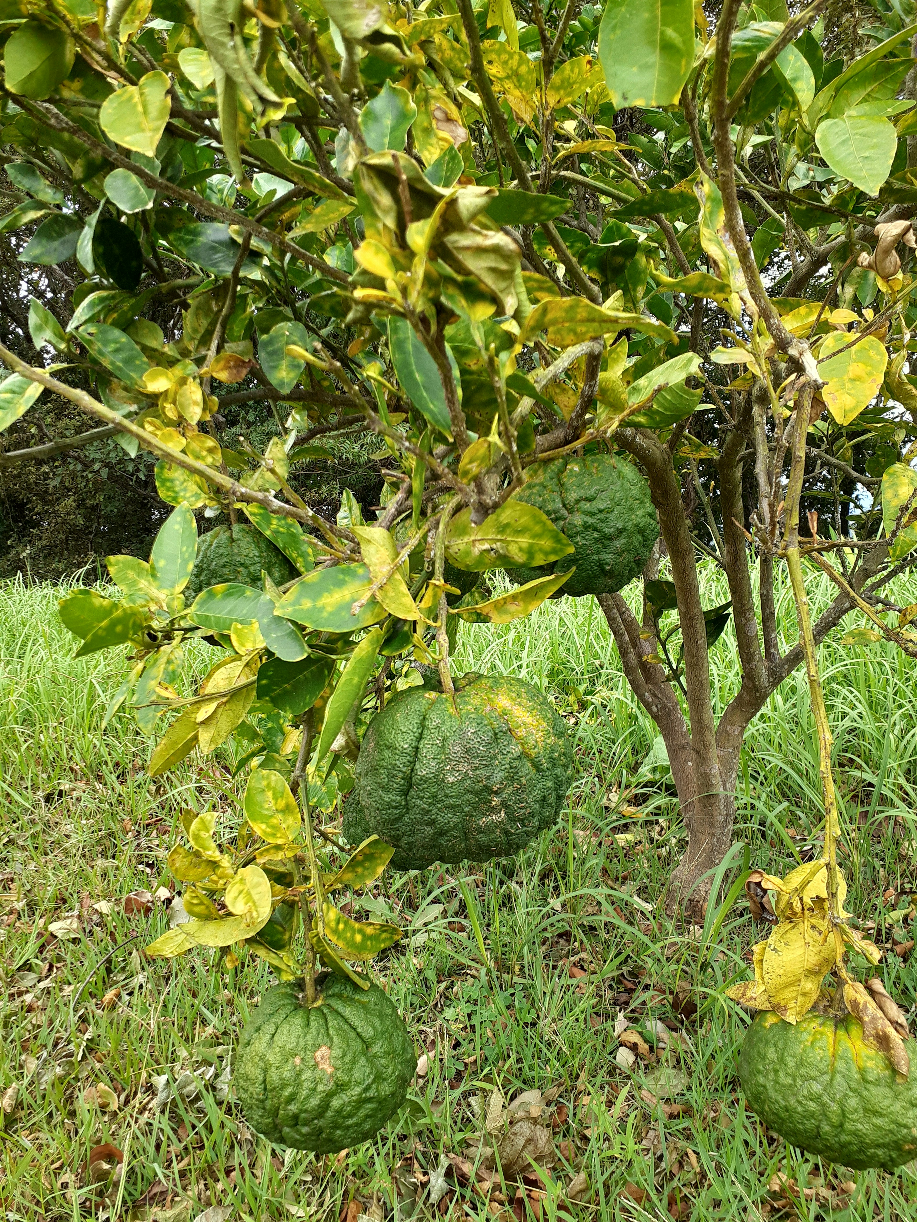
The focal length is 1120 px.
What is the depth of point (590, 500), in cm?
75.3
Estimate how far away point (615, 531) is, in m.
0.757
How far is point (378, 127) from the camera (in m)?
0.541
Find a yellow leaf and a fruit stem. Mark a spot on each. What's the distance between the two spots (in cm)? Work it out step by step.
Yellow leaf: at (797, 964), depth ≈ 57.0 cm
Fruit stem: at (811, 649), depth ≈ 56.7 cm
Difference in the image plane ≈ 16.1 cm
Depth difference = 57.0 - 56.7 = 0.3 cm
Distance = √(difference in the image plane² + depth difference²) = √(16.1² + 0.3²) = 16.1 cm
